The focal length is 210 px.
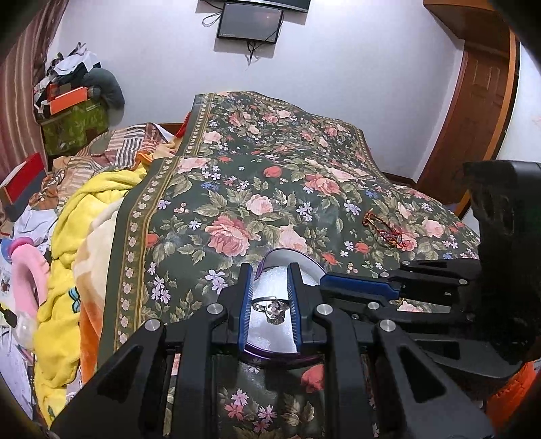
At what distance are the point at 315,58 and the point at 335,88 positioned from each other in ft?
0.97

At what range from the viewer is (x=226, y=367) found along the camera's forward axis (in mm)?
123

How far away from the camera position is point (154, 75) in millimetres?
1051

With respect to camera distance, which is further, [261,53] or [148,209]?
[261,53]

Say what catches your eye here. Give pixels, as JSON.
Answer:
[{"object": "silver ring", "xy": [272, 309]}, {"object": "wooden door", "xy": [472, 112]}]

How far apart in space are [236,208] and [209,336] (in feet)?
0.67

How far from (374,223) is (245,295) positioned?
0.26 metres

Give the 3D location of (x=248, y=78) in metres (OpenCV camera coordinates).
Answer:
(-0.164, -0.988, 1.229)

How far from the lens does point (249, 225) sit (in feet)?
0.77

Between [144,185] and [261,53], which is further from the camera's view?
[261,53]

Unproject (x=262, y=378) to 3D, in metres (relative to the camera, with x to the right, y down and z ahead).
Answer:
(-0.007, 0.118, 0.119)

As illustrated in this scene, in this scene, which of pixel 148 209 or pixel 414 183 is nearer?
pixel 148 209

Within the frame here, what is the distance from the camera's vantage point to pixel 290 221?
0.851 ft

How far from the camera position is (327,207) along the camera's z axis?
27.8 cm

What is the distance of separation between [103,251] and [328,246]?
11.18 inches

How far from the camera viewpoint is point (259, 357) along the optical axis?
0.379ft

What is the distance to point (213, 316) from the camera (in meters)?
0.07

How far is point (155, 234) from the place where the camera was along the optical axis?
0.20m
